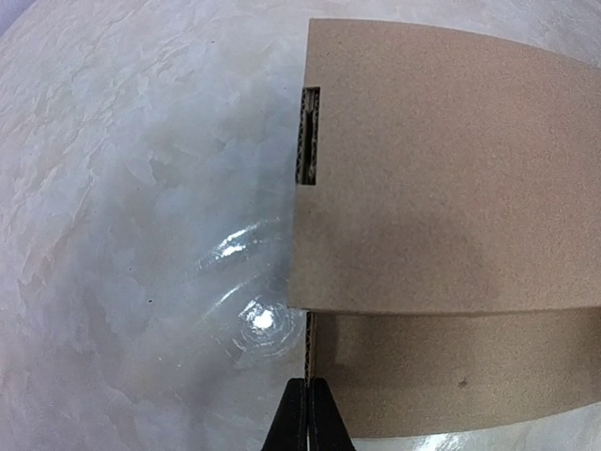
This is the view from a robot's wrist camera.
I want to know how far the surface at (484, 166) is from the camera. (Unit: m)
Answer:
0.077 m
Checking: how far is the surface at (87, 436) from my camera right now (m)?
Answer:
0.116 m
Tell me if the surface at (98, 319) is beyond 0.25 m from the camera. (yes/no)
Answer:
no
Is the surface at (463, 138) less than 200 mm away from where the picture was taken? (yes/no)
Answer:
yes
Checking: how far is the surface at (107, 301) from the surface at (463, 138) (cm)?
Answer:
15.5 cm
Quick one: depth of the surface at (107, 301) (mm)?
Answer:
134 mm
